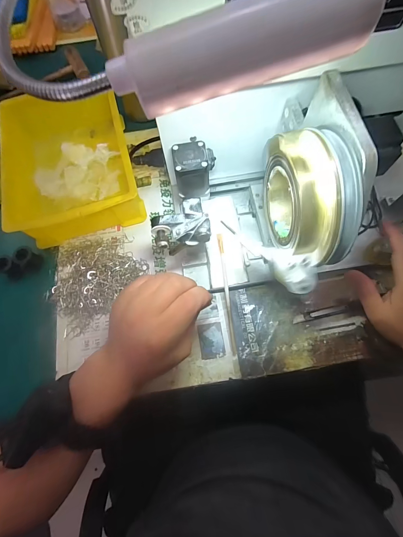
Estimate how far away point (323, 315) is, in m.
0.350
